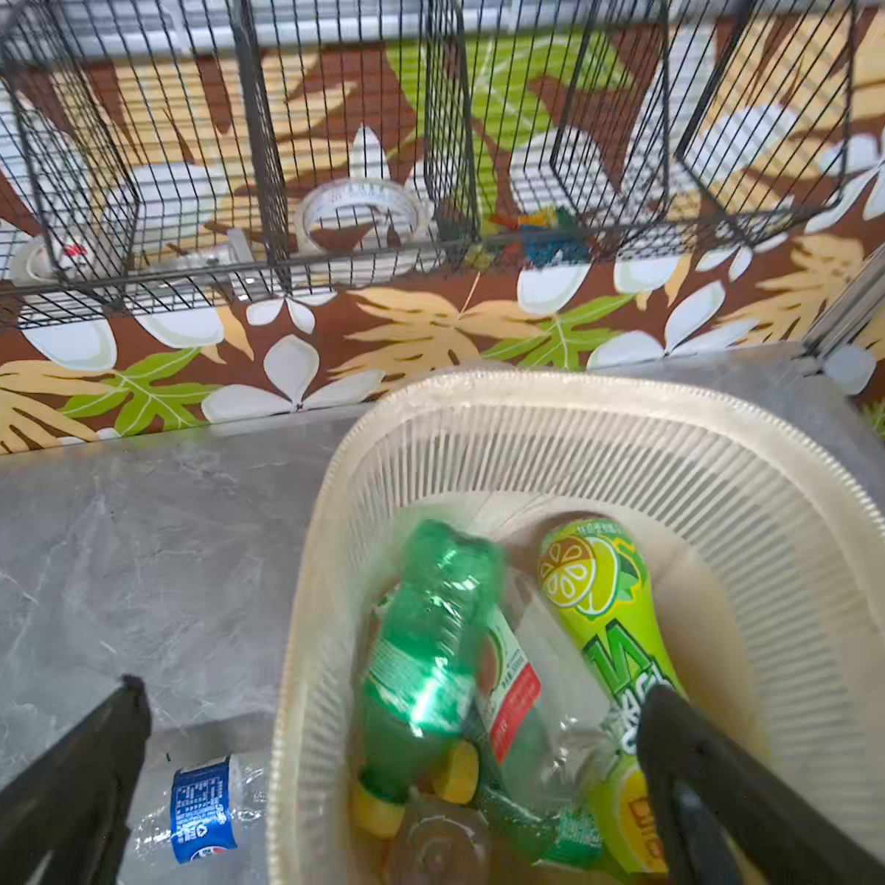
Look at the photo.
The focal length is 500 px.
**After a horizontal flip of the picture, which one should I tell a viewer is the leftmost, the green bottle located at <425, 651> or the lime-labelled bottle located at <605, 605>?
Options: the lime-labelled bottle | the green bottle**
the lime-labelled bottle

**If the green bottle located at <425, 651> were nudged slightly leftward in the image, would it get farther sideways from the lime-labelled bottle located at <605, 605>?
Options: no | yes**
yes

